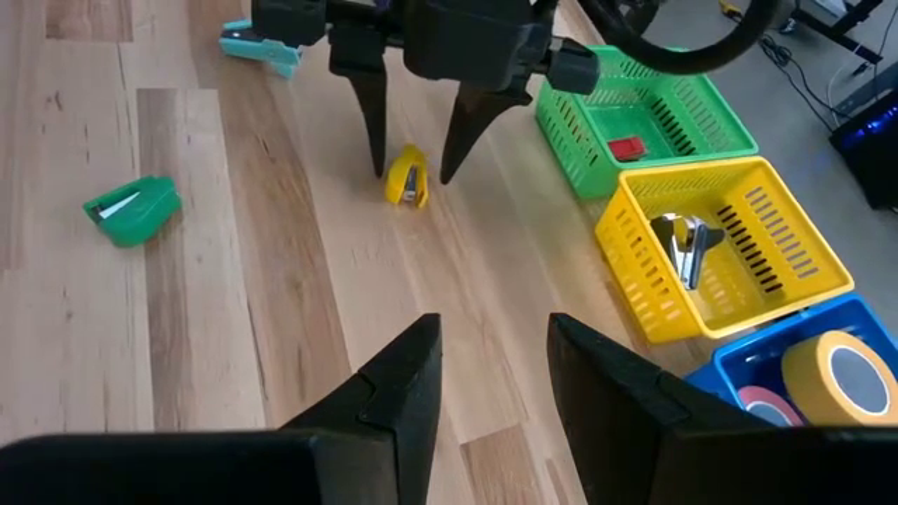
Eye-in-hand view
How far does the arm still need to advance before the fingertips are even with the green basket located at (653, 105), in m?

Approximately 0.341 meters.

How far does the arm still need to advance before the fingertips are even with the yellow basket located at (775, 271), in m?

Approximately 0.220 meters.

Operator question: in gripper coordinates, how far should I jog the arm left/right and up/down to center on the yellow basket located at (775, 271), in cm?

Shift 23.0 centimeters to the right and 7.8 centimeters down.

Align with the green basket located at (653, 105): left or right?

Right!

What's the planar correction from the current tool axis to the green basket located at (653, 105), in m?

The in-plane displacement from the gripper axis to the green basket located at (653, 105) amounts to 0.169 meters to the right and 0.036 meters up.

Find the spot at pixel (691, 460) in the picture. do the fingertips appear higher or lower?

In the picture, the fingertips appear higher than the spot at pixel (691, 460).

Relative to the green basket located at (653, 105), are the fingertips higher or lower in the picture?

In the picture, the fingertips appear lower than the green basket located at (653, 105).

